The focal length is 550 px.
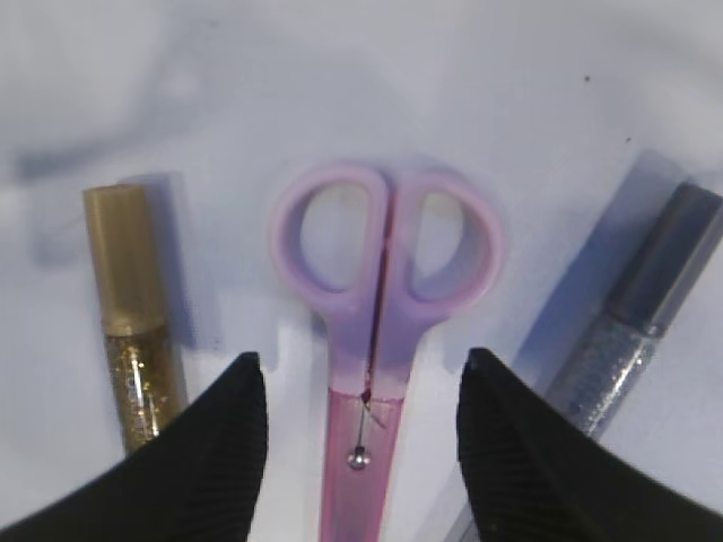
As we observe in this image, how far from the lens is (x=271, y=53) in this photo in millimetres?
122

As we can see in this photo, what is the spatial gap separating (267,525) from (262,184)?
9.3 centimetres

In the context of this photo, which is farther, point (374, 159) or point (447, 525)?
point (447, 525)

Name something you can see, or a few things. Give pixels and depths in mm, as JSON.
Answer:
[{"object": "closed pink scissors", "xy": [383, 296], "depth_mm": 132}, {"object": "gold glue tube", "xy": [133, 323], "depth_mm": 125}, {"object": "silver glue tube", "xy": [642, 306], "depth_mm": 122}]

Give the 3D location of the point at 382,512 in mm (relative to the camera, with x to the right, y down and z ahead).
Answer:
(5, 69, 147)

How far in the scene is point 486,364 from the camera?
0.11 meters

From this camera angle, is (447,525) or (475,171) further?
(447,525)

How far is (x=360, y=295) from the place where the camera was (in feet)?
0.43

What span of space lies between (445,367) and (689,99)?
0.08 meters

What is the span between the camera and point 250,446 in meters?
0.10

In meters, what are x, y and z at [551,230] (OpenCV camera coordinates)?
(0.044, -0.004, 0.129)

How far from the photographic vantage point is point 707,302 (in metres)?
0.13

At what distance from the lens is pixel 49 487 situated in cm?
15.0

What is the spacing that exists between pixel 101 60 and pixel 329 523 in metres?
0.12

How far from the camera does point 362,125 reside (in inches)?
4.89

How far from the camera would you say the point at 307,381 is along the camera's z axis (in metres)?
0.14

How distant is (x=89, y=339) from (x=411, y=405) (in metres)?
0.08
